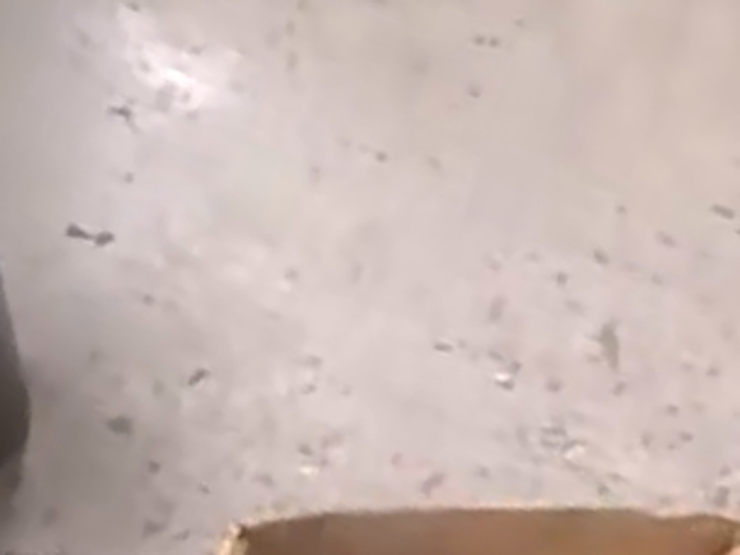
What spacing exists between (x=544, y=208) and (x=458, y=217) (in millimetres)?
64

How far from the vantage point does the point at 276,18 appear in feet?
3.920

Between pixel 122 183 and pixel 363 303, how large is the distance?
20.2 centimetres

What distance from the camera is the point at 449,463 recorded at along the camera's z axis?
976 millimetres

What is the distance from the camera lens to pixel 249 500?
0.944 meters

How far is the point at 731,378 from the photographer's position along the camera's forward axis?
102.7 centimetres

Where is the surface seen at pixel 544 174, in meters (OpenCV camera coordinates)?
(0.128, -0.077, 1.113)

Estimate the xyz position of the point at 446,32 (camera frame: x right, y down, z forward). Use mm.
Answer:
(61, -196, 1191)

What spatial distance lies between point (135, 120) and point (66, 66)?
0.247 feet

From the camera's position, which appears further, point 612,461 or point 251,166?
point 251,166

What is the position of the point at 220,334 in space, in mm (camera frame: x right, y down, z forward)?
(-102, 39, 1015)

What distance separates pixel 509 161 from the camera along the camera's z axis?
1113mm

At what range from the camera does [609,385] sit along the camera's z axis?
101.9cm

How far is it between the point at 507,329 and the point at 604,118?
0.755 ft

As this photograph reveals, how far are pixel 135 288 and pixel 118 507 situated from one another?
16.3cm

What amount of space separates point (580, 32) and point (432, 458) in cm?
43.0

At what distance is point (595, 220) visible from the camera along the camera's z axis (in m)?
1.090

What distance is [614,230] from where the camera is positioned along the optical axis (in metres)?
1.086

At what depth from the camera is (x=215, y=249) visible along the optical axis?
1052mm
